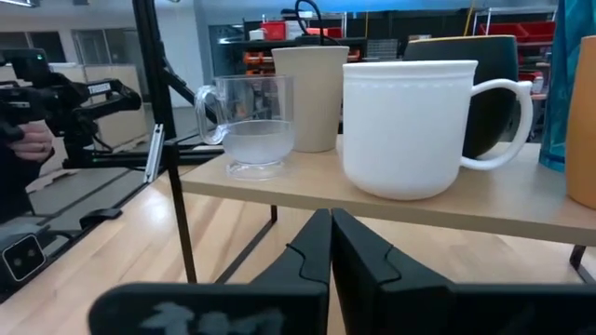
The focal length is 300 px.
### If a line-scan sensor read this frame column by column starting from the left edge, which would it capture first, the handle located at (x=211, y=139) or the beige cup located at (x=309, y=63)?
The handle.

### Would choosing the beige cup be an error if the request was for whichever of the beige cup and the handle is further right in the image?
No.

